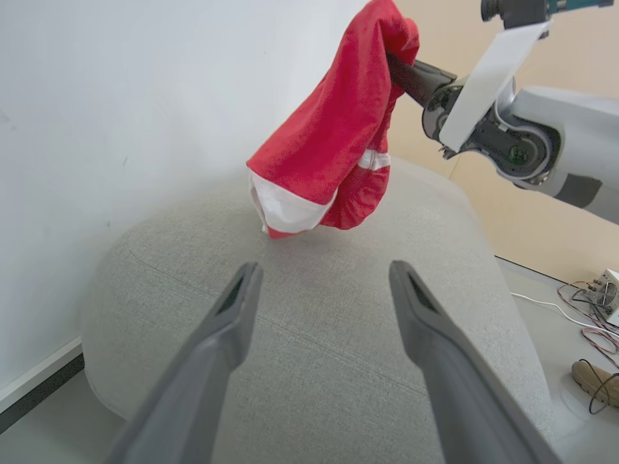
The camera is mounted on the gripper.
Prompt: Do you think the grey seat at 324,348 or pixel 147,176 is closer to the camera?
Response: Going with the grey seat at 324,348.

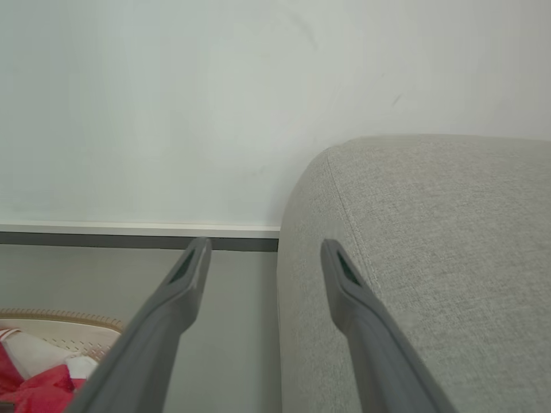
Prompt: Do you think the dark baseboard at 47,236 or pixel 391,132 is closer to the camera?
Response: Going with pixel 391,132.

